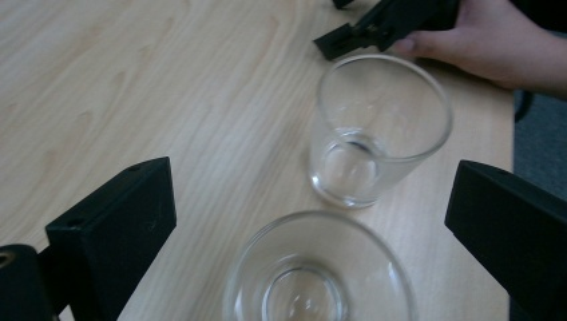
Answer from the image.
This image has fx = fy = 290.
The vector from the surface at (225,60) to the surface at (373,277) has a length of twenty-three centimetres.
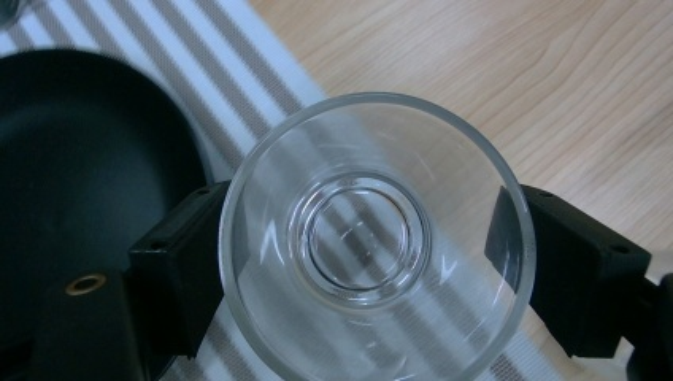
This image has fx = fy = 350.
The vector from the surface at (292,83) to the surface at (562,329) has a length of eighteen centimetres.
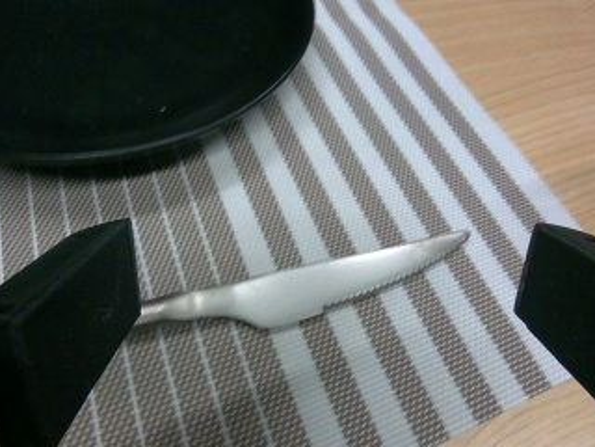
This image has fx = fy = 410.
The vector from the surface at (387,157) to the surface at (287,159) has a length of five centimetres.
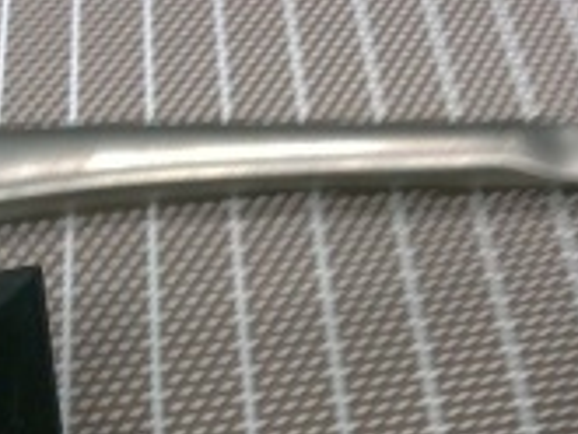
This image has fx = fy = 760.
The vector from the surface at (460,218) to the surface at (401,8) has a length of four centimetres.
